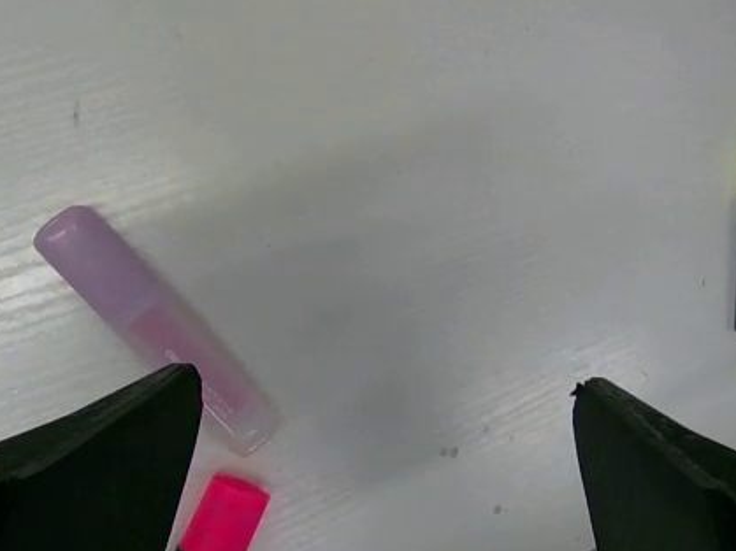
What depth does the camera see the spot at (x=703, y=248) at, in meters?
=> Approximately 0.353 m
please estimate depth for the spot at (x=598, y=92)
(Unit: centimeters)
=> Approximately 33.2 cm
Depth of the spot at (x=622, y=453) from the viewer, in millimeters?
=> Approximately 111 mm
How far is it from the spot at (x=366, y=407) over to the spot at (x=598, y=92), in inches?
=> Approximately 7.4 in
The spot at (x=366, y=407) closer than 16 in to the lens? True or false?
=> True
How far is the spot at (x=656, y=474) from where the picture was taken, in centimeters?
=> Approximately 9.5 cm
